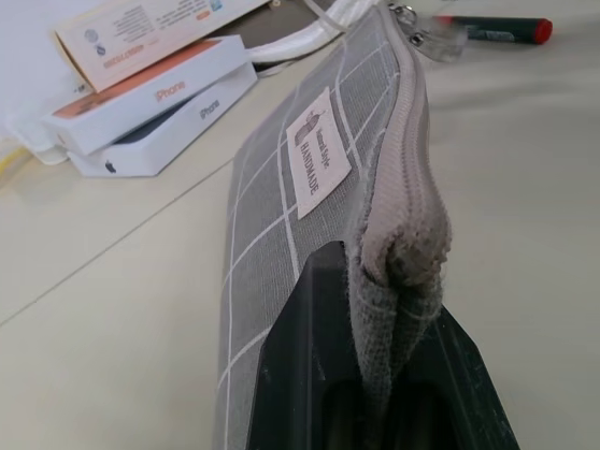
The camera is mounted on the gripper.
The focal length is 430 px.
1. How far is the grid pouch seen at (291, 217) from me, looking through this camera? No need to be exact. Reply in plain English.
It's about 5 in away.
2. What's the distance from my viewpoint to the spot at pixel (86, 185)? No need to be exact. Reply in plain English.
14 in.
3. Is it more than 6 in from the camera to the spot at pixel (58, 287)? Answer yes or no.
Yes.
